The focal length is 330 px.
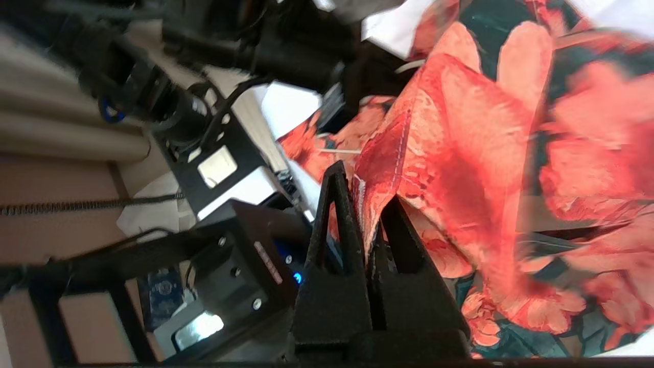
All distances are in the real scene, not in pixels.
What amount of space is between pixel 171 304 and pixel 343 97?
3.981 ft

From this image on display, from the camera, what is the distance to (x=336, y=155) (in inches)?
18.58

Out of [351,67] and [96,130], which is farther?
[96,130]

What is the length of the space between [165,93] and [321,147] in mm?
241

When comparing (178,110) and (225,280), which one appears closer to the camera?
(225,280)

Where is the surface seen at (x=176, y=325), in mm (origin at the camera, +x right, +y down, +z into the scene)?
(-218, 202, 470)

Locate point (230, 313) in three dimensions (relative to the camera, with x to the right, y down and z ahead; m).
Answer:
(-0.076, 0.101, 0.258)

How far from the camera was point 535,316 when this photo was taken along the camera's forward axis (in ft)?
1.190

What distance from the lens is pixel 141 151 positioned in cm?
164.2

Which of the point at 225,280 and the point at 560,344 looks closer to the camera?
the point at 225,280

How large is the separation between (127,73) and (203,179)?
22.2 cm

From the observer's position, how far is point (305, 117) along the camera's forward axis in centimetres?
53.4

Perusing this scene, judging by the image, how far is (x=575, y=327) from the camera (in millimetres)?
348

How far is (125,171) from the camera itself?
66.02 inches

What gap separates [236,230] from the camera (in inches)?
11.00

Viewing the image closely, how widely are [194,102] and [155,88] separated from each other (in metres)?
0.101

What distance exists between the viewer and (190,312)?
0.472 metres
